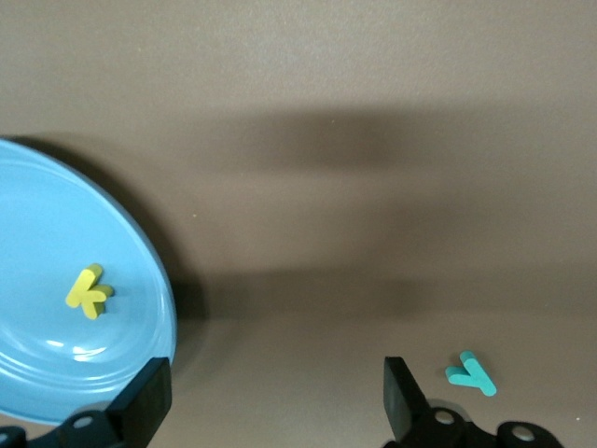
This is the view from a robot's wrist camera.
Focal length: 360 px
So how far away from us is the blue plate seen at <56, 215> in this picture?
8.3 inches.
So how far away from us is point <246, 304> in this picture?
9.0 inches.
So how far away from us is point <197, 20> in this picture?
6.8 inches.
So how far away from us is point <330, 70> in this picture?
6.9 inches.
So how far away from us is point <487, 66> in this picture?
6.6 inches.
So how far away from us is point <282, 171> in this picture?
7.7 inches.
